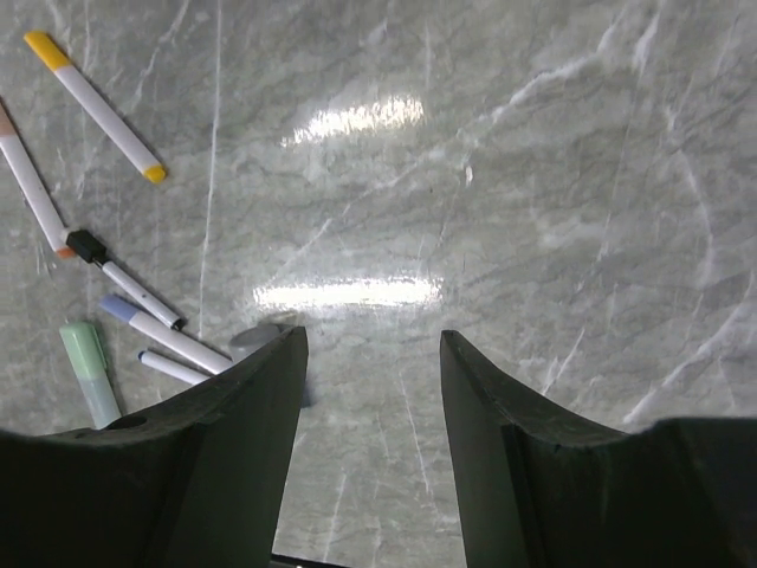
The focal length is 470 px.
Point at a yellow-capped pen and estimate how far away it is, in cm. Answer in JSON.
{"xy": [53, 58], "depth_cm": 29.2}
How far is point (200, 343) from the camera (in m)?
0.33
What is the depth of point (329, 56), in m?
0.24
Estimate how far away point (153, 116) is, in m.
0.29
